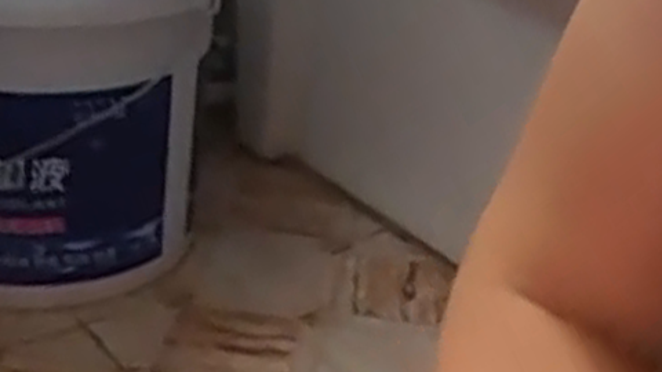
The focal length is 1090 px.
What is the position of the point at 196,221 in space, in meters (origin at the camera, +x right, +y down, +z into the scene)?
(-0.111, 0.029, 0.916)

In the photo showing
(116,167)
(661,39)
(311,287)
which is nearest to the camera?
(661,39)

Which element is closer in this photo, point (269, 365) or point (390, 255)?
point (269, 365)

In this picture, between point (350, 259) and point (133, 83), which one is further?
point (350, 259)

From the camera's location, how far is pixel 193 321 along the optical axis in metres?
0.79

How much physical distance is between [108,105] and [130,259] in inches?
5.33

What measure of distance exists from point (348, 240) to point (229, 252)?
102mm

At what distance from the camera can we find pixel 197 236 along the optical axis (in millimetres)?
901

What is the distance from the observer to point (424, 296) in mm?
832

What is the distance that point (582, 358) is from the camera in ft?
1.06

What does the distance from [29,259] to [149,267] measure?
0.10m

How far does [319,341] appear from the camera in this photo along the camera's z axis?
2.573 feet

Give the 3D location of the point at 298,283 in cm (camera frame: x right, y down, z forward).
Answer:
(-2.5, 7.5, 85.1)

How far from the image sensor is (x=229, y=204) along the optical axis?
3.120ft

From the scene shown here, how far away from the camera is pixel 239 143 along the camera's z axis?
108.7 centimetres

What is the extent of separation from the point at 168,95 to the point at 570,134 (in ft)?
1.56

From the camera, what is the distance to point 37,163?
730mm

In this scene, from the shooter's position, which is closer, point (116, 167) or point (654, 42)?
point (654, 42)

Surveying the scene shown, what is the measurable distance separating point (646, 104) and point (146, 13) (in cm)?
43.7

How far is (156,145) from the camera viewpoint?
0.78 m

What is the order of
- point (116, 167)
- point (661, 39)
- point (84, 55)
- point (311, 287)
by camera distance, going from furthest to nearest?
point (311, 287), point (116, 167), point (84, 55), point (661, 39)

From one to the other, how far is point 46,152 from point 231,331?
18.1 cm

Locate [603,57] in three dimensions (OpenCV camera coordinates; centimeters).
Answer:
(8.1, -3.8, 32.3)
